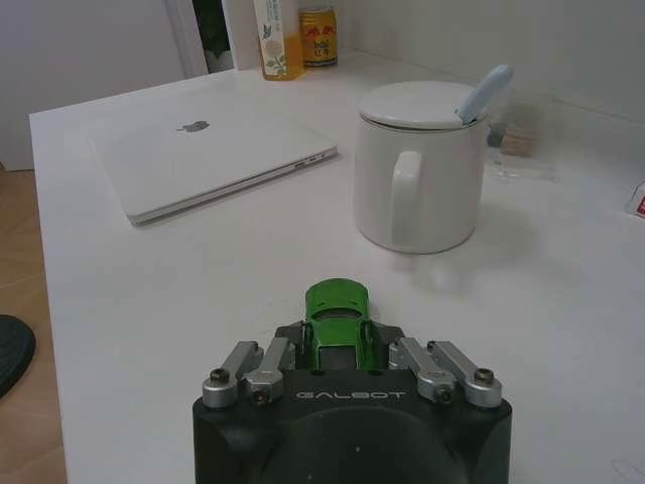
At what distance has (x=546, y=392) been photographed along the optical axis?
0.185 m

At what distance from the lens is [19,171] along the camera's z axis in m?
2.127

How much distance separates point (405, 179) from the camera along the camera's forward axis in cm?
21.1

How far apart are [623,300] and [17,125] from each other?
245.4 cm

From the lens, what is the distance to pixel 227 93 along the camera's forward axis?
54.7cm

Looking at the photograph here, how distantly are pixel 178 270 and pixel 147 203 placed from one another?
90mm

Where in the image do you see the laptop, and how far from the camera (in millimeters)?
(207, 157), 389 millimeters

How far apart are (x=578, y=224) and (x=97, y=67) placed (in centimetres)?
216.1

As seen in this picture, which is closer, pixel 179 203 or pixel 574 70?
pixel 179 203

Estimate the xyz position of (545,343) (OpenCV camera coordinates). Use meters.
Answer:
(0.120, 0.052, 0.207)

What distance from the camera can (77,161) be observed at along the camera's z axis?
43.0 cm

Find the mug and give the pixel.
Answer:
(415,167)

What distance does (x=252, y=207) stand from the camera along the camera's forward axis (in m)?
0.333

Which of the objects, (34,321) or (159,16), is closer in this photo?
(34,321)

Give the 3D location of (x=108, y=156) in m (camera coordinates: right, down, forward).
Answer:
(-0.221, -0.093, 0.413)

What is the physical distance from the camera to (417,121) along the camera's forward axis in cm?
21.7

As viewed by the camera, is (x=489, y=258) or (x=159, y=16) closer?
(x=489, y=258)

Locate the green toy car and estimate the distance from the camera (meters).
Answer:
(338, 323), 0.203 meters

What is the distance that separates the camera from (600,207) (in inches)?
11.75

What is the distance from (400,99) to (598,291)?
0.165 m
